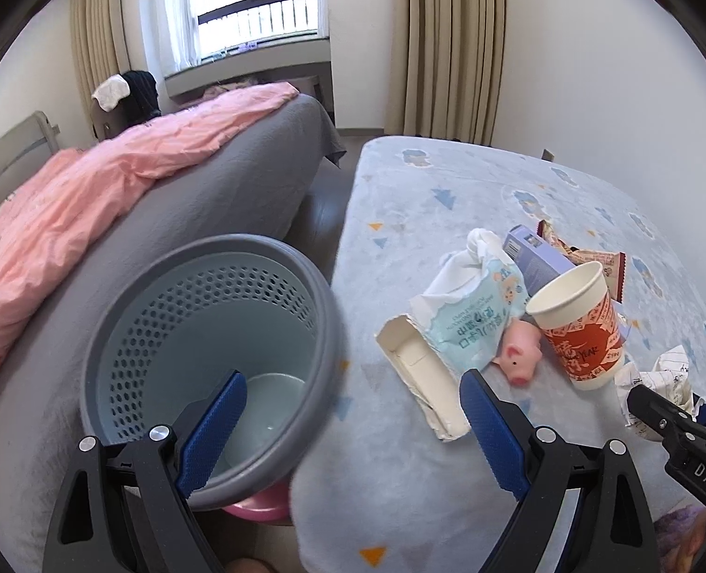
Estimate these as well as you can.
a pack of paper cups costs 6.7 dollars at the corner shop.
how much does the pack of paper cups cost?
the pack costs 6.7 dollars.
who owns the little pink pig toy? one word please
unknown
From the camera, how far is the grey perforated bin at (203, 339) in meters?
0.348
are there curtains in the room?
yes, beige ones
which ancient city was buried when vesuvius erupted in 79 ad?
pompeii
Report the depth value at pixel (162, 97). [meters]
1.596
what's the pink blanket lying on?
on the bed
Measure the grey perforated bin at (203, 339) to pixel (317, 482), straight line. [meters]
0.276
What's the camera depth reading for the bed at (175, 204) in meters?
0.365
